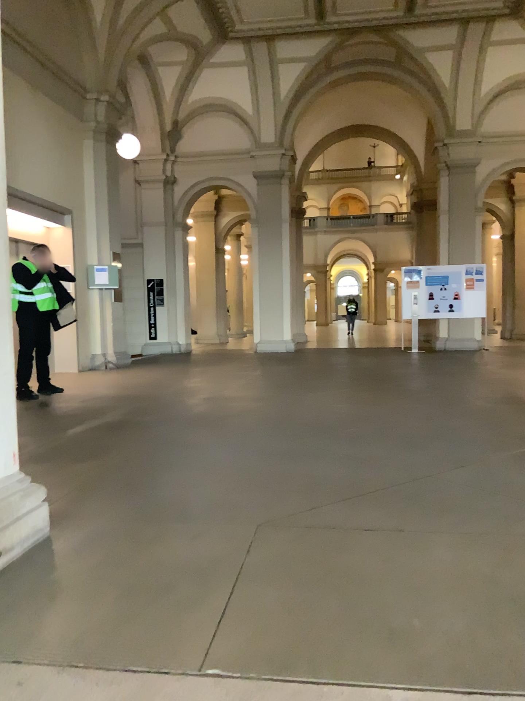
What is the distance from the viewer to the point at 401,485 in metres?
2.94

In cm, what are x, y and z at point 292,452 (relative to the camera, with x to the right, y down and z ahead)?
(20, 68, 365)

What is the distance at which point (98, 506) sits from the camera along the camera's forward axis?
8.65ft

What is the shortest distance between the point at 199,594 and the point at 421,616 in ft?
2.19

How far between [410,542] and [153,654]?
109 centimetres

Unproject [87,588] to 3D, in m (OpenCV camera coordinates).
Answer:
(-0.56, 0.79, 1.86)

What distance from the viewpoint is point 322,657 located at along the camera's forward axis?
148cm

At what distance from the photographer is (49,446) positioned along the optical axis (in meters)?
3.79

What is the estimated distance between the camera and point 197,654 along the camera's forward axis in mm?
1498

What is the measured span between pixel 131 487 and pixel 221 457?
2.37 feet

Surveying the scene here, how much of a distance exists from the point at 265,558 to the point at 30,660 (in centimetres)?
84

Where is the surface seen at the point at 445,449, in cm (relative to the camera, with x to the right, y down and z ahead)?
(116, 67, 366)

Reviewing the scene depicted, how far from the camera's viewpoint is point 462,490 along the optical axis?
2.82m

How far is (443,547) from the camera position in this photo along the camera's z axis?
2.14m

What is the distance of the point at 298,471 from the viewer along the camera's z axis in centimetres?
322

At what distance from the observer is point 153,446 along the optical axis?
382 cm

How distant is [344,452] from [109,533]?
5.73 ft
